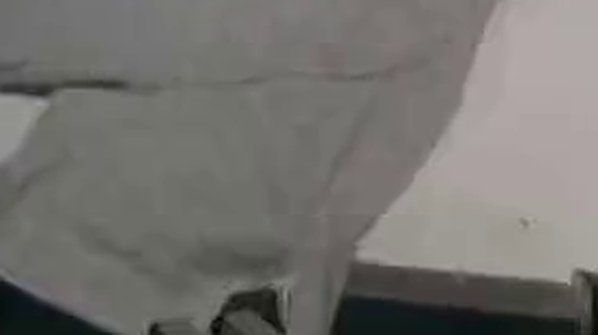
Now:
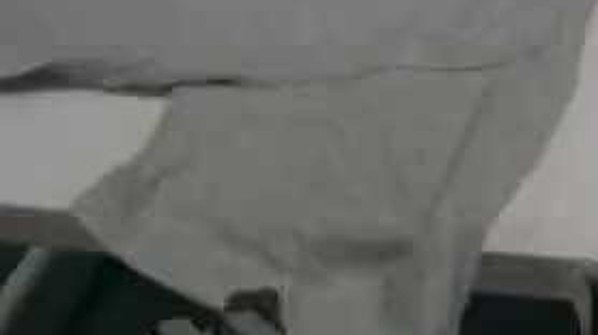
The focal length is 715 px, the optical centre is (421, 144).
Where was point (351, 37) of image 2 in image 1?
[245, 41]
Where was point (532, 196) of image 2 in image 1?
[410, 207]
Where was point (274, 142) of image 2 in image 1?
[154, 148]
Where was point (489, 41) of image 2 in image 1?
[381, 50]
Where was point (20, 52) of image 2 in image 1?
out of view
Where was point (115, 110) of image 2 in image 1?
out of view
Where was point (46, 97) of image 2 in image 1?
out of view
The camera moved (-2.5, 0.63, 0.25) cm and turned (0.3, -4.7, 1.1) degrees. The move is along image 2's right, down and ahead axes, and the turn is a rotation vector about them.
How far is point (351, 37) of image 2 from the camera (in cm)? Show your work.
In image 1: (245, 41)
Lens distortion: small
Without the rotation = (245, 41) rotated by (-0.3, 4.7, -1.1) degrees = (304, 49)
Parallax in x = 304 - 351 = -47 px
Pixels from centre = 304 - 421 = -117 px
Depth = (focal length * move right - pixels from centre * move ahead) / parallax = (715 * (-2.5) - (-117) * 0.25) / (-47) = (-1787.5 - (-29.25)) / (-47) = -1758.25 / (-47) = 37.4 cm
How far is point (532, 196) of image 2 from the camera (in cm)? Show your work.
In image 1: (410, 207)
Lens distortion: small
Without the rotation = (410, 207) rotated by (-0.3, 4.7, -1.1) degrees = (470, 211)
Parallax in x = 470 - 532 = -62 px
Pixels from centre = 470 - 421 = 49 px
Depth = (focal length * move right - pixels from centre * move ahead) / parallax = (715 * (-2.5) - 49 * 0.25) / (-62) = (-1787.5 - 12.25) / (-62) = -1799.75 / (-62) = 29.0 cm
